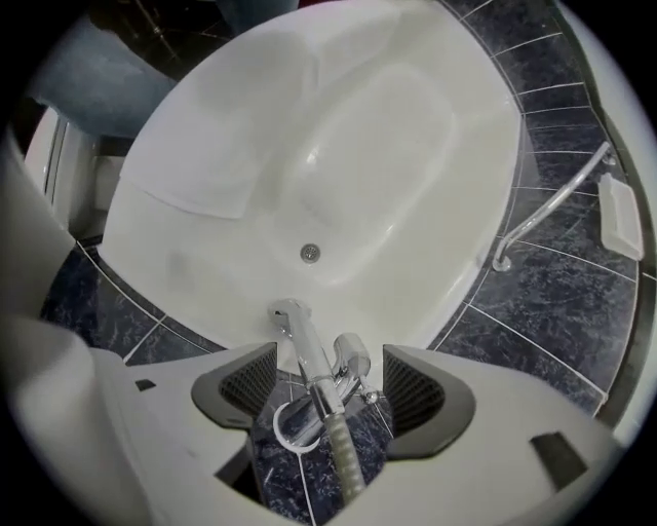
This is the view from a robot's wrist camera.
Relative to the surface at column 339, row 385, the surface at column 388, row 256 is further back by 17 centimeters.
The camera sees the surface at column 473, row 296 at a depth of 32 centimeters.
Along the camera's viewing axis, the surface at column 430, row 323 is 34 centimeters out.
